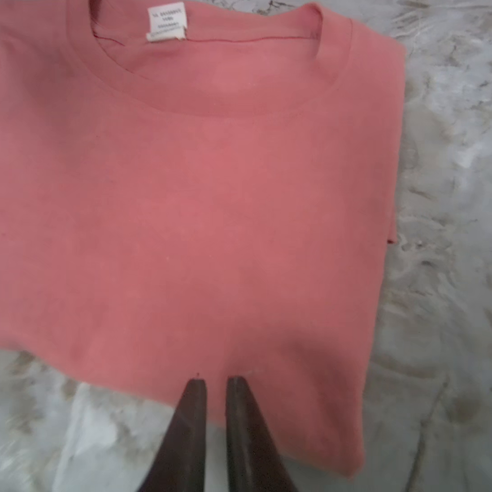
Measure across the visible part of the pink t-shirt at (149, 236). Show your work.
True size ≈ 23.0 cm
Edge pixels: (98, 385), (228, 11)
Size in pixels = sqrt((228 - 98)^2 + (385 - 11)^2) = 396 px
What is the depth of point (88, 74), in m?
0.199
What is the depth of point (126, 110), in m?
0.187
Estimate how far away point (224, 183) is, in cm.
16.3
